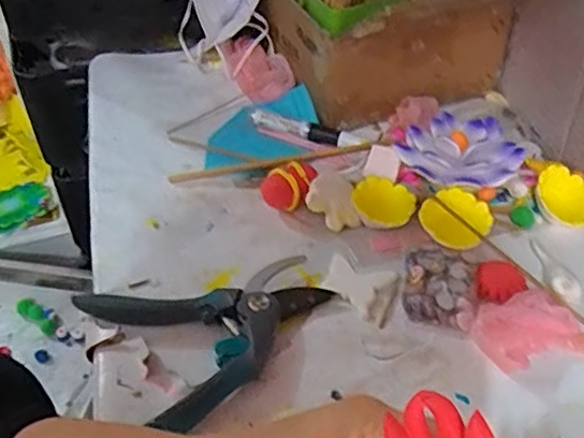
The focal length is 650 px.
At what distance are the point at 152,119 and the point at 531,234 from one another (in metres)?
0.392

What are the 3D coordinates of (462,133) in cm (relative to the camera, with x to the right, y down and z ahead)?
(15.2, -7.6, 57.5)

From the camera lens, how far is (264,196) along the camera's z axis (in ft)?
1.912

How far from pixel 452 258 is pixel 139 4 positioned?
1.653 feet

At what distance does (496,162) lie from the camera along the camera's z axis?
56.0cm

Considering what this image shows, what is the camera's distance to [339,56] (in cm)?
60.4

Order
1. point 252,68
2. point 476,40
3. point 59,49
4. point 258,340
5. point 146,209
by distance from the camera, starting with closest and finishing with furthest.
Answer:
point 258,340 < point 146,209 < point 476,40 < point 252,68 < point 59,49

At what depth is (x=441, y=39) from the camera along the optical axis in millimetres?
629

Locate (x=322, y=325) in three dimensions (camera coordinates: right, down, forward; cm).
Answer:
(2.3, 8.0, 48.4)

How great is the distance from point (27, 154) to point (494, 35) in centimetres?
95.8

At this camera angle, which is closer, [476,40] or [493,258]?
[493,258]

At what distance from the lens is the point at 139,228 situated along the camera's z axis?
1.862 feet

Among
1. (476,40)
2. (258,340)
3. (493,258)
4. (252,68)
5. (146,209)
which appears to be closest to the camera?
(258,340)

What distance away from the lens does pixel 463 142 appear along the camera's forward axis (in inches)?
22.12

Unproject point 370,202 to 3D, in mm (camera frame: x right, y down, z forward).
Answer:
(69, -14, 561)

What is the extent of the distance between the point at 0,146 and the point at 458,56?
3.180 ft

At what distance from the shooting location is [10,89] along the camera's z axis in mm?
1328

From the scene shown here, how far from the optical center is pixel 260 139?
670 millimetres

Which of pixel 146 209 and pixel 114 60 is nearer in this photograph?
pixel 146 209

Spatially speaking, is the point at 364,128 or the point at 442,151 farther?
the point at 364,128

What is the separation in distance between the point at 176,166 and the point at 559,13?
38.4 cm

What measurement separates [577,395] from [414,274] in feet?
0.463

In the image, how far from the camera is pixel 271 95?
2.261 feet
